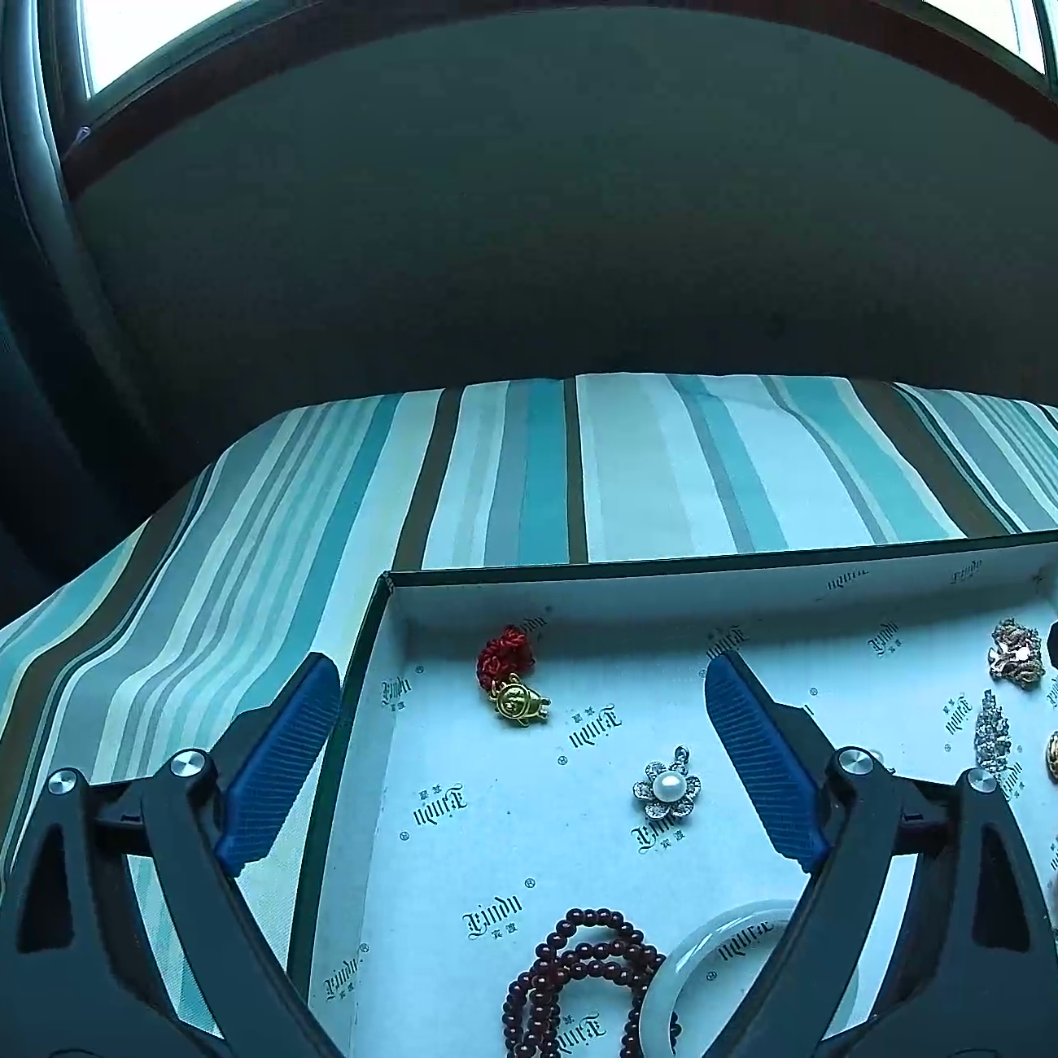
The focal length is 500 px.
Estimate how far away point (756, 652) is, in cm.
17.3
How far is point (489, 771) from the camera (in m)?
0.16
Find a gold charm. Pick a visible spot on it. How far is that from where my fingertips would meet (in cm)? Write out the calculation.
Where the fingertips would meet: at (522, 658), depth ~ 13.1 cm
Gold charm: at (517, 703), depth ~ 16.8 cm
Ahead = object depth - fingertip depth = 16.8 - 13.1 = 3.7 cm
Right of the fingertips ~ -0.2 cm
Down from the fingertips ~ 2.7 cm
Straight-line distance = sqrt(ahead**2 + right**2 + down**2) = sqrt(3.7**2 + (-0.2)**2 + 2.7**2) = 4.6 cm
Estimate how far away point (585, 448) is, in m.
0.29
